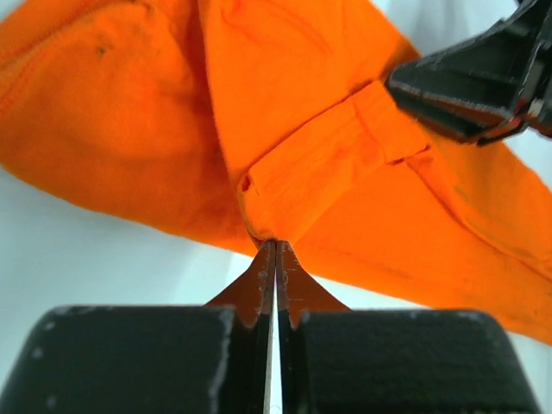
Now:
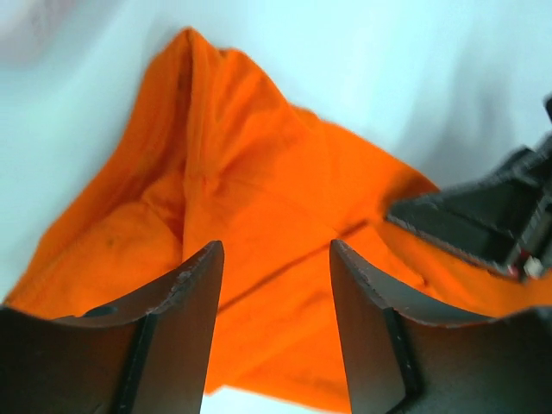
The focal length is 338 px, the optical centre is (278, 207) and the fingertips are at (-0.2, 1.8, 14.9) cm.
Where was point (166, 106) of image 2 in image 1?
out of view
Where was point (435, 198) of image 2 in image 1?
[435, 59]
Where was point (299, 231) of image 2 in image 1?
[315, 79]
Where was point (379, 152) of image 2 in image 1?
[378, 13]
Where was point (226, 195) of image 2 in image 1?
[243, 16]
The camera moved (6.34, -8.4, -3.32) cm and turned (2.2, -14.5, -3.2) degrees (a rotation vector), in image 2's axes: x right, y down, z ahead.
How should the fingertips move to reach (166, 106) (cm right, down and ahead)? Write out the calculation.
Same point in image 1: out of view, so can't triangulate
Depth by eye ≈ 20.6 cm
Right of the camera = (x - centre x) × depth / focal length = (166 - 278) × 20.6 / 338 = -6.8 cm
Down from the camera = (y - centre y) × depth / focal length = (106 - 207) × 20.6 / 338 = -6.2 cm
From the fingertips = (right, down, depth) - fingertips = (-6.8, -6.2, 20.6) - (-0.2, 1.8, 14.9) = (-6.6, -8.0, 5.7) cm
Between the fingers? no
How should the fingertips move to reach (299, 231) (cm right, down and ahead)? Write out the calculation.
Same point in image 1: (315, 79)
Lens distortion: small
Without the rotation = (315, 79) rotated by (-2.2, 14.5, 3.2) degrees = (412, 91)
Parallax in y = 91 - 231 = -140 px
Pixels from centre = 91 - 207 = -116 px
Depth = (focal length × move down - pixels from centre × move ahead) / parallax = (338 × (-8.4) - (-116) × (-3.32)) / (-140) = (-2839.2 - 385.12) / (-140) = -3224.32 / (-140) = 23.0 cm
Right of the camera = (x - centre x) × depth / focal length = (299 - 278) × 23.0 / 338 = 1.4 cm
Down from the camera = (y - centre y) × depth / focal length = (231 - 207) × 23.0 / 338 = 1.6 cm
From the fingertips = (right, down, depth) - fingertips = (1.4, 1.6, 23.0) - (-0.2, 1.8, 14.9) = (1.6, -0.2, 8.1) cm
Between the fingers? no
